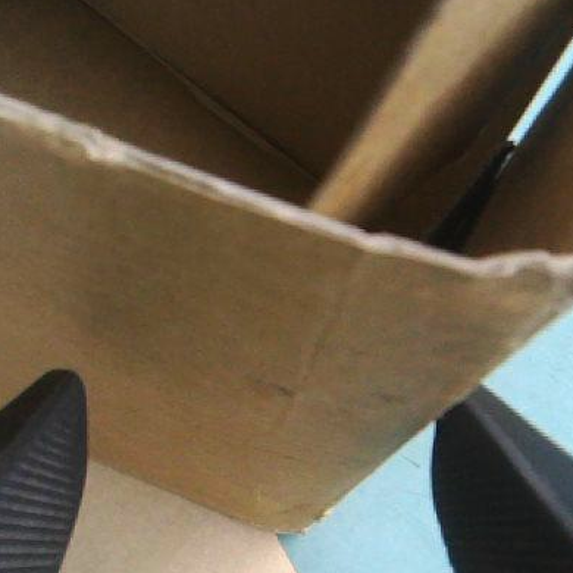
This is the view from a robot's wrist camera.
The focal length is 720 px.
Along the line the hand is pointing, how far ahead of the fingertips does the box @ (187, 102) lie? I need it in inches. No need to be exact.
7 inches
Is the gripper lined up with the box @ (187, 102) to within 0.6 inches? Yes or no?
no
